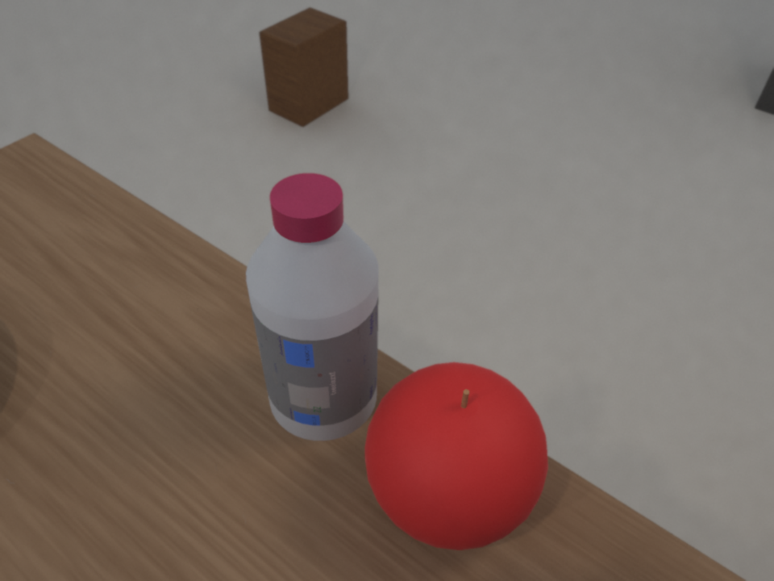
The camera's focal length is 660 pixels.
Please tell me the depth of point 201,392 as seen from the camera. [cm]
37.4 centimetres

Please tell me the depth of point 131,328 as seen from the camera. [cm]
40.5 centimetres

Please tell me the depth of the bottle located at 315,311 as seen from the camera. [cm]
28.3 centimetres

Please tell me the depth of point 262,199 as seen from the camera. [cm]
177.5 centimetres

